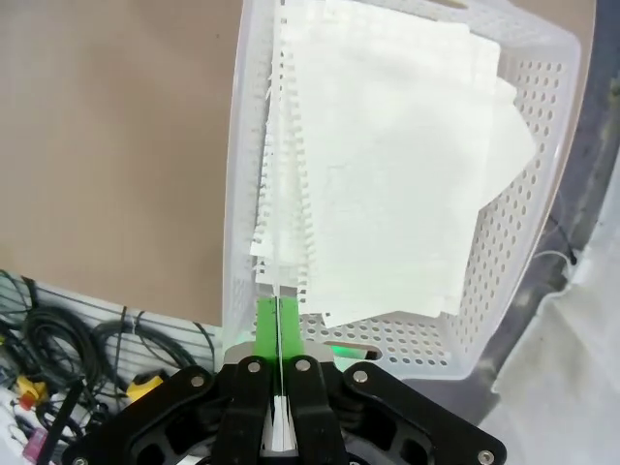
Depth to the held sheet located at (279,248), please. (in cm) Close to 29.1 centimeters.
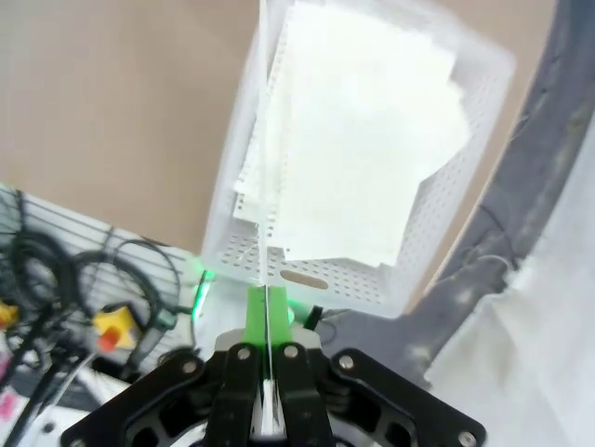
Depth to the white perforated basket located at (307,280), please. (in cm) Close to 34.6 centimeters.
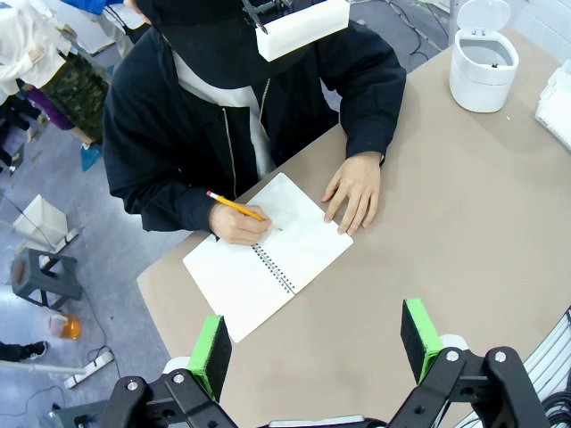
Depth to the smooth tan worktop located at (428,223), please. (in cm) Close to 53.6 centimeters.
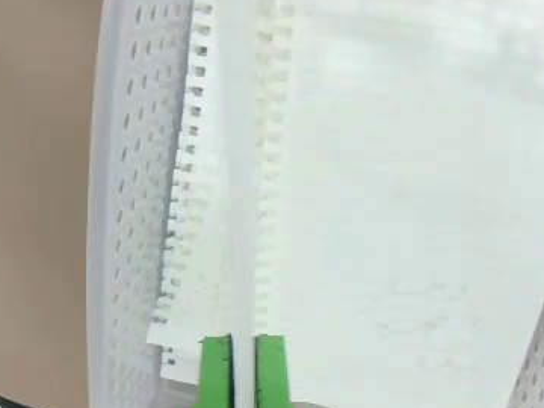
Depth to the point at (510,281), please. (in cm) Close to 23.4 centimeters.
